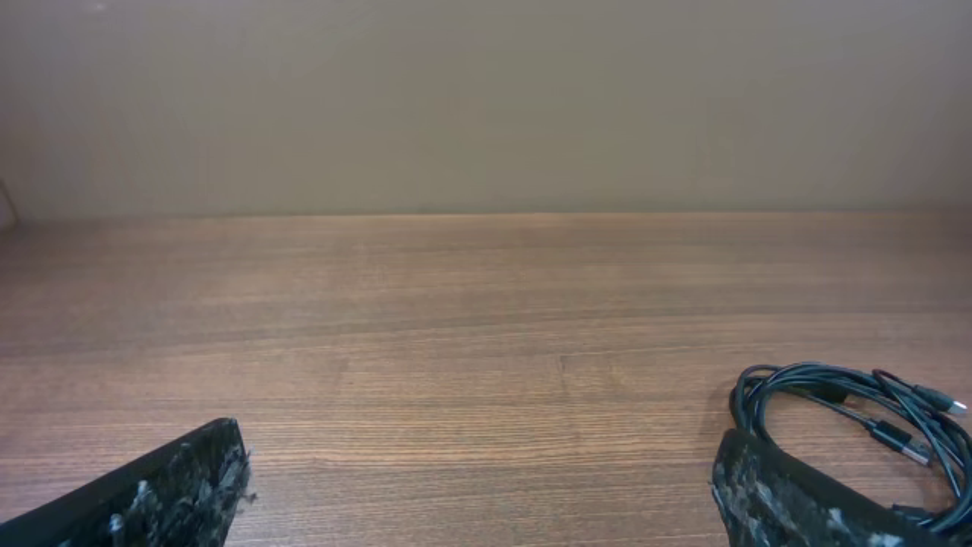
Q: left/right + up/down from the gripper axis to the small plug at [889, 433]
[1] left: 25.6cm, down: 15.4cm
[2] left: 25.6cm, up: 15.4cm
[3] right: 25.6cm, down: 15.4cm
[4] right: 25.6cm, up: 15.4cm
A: [3]
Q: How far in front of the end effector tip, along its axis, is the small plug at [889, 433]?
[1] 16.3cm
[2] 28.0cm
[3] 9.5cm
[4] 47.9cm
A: [1]
